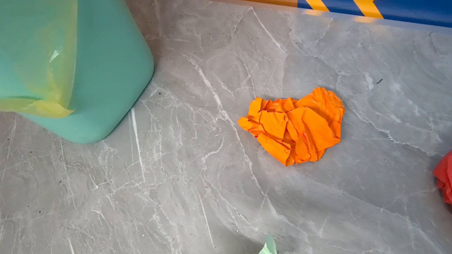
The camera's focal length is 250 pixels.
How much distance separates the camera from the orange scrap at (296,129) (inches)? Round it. 12 inches
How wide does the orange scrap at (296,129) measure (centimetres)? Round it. 10 centimetres
